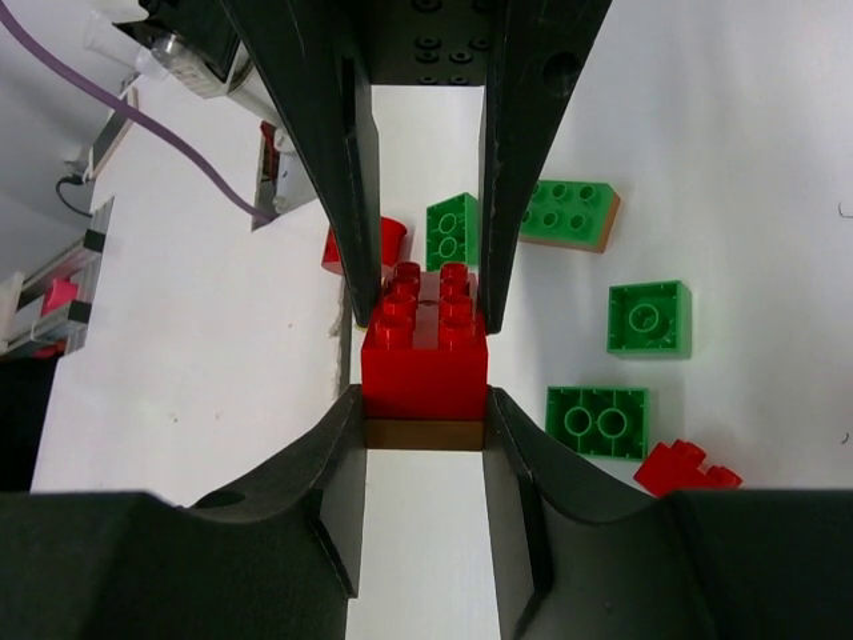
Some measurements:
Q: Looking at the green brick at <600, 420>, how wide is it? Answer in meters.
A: Something like 0.03 m.
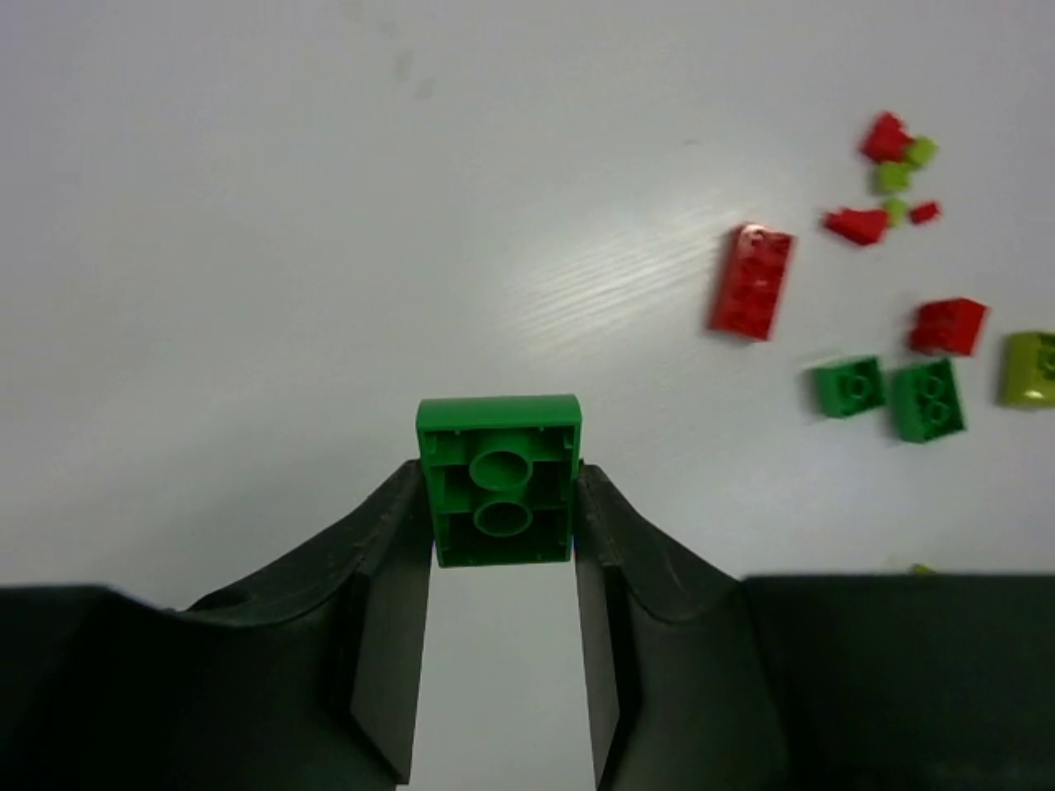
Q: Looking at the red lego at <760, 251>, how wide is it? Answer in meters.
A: Something like 0.03 m.
